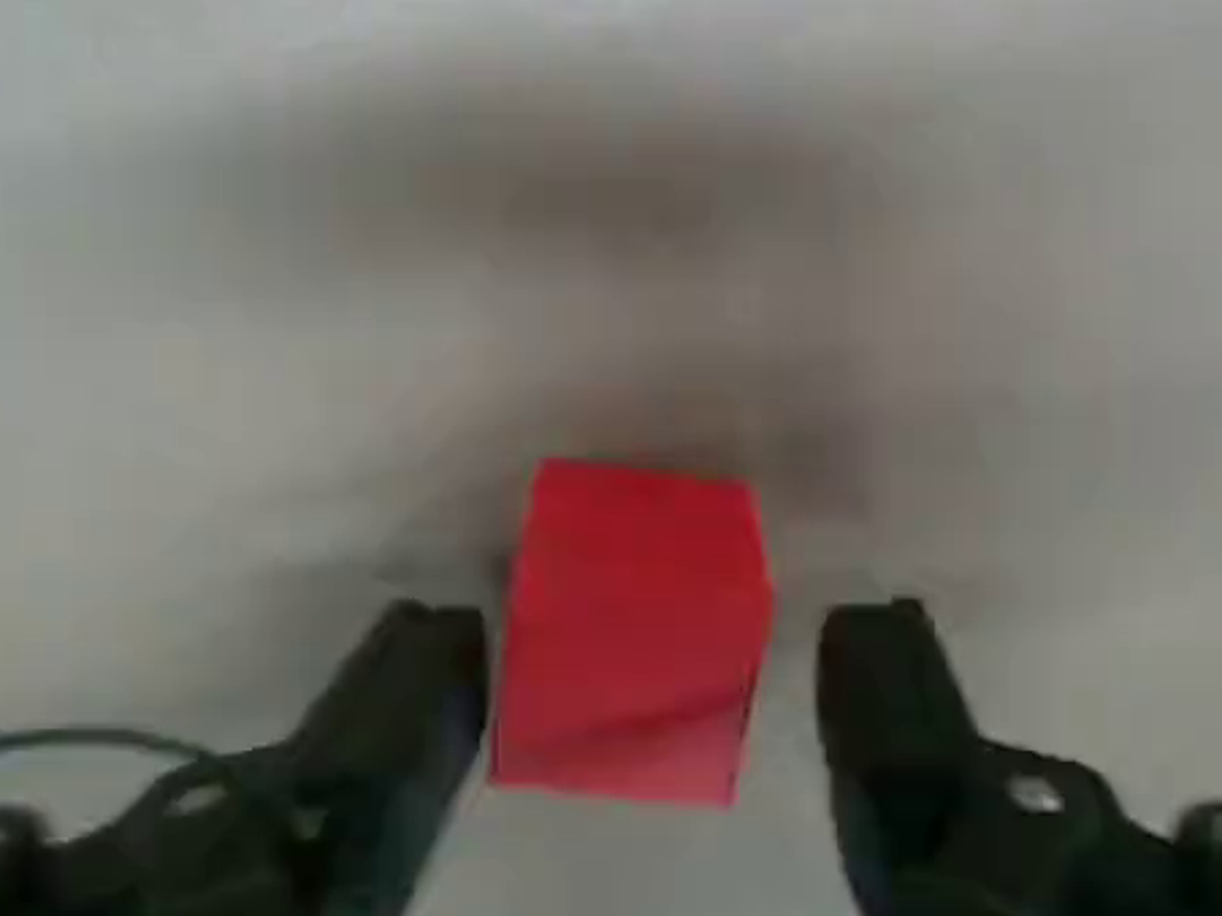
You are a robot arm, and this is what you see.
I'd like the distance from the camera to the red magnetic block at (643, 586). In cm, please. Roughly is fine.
Roughly 13 cm.

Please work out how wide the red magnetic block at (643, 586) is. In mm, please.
Maybe 33 mm.

